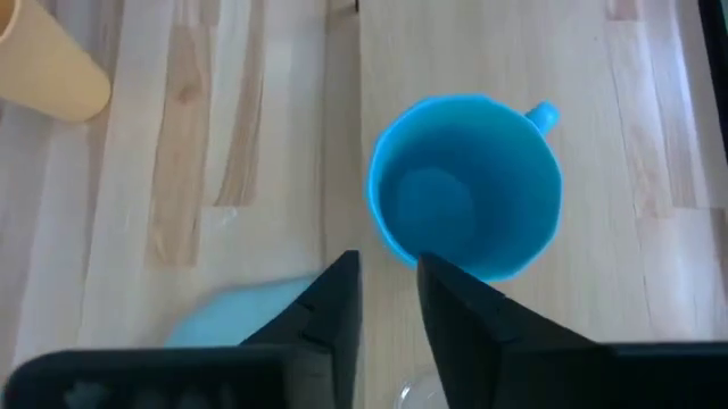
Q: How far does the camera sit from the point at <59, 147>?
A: Depth: 31.1 centimeters.
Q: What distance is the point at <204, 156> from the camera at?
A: Roughly 31.2 centimeters.
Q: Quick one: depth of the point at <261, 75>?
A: It's about 32.6 centimeters away.
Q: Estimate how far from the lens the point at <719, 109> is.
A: Approximately 32.6 centimeters.
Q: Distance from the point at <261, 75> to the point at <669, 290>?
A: About 38.5 centimeters apart.
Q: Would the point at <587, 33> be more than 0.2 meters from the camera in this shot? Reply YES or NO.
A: YES.
